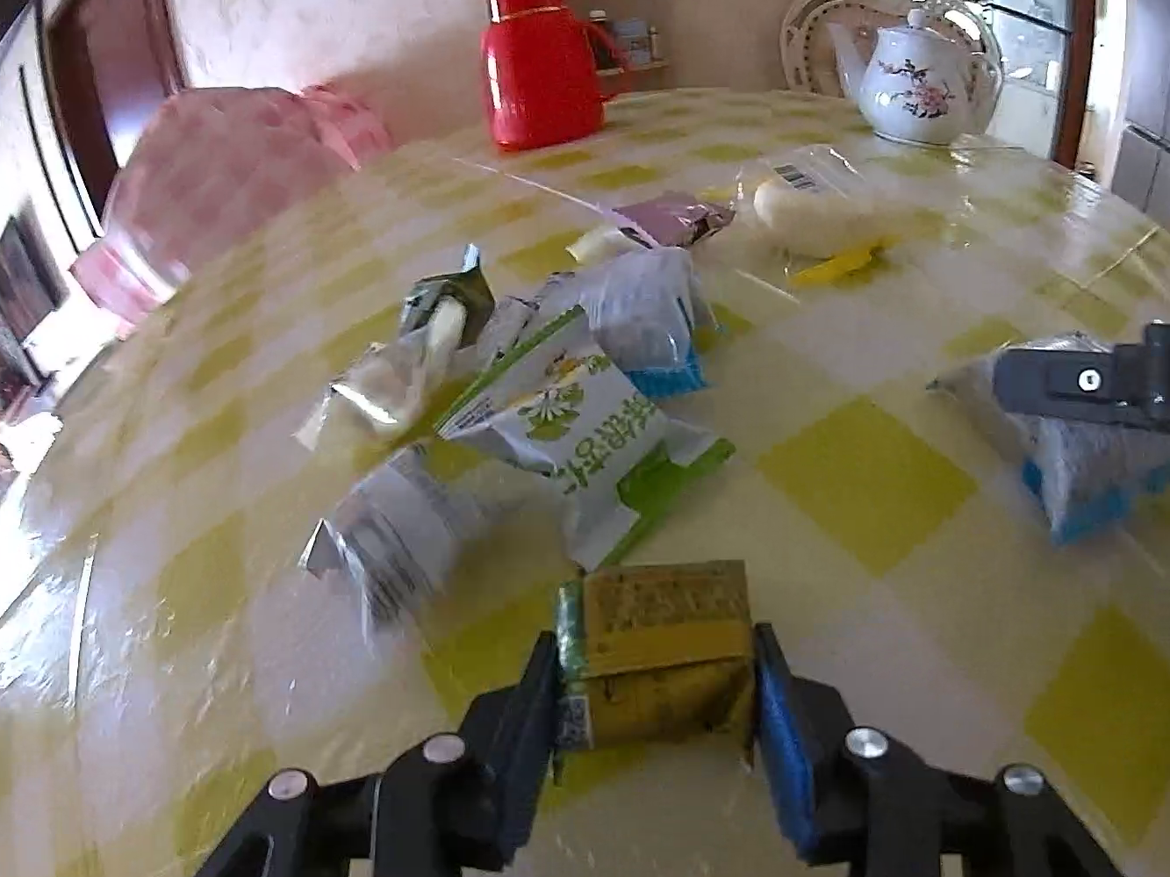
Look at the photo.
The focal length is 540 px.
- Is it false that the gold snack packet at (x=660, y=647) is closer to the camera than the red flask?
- No
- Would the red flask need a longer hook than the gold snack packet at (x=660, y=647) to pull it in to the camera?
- Yes
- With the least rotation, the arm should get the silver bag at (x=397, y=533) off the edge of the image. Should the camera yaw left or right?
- Right
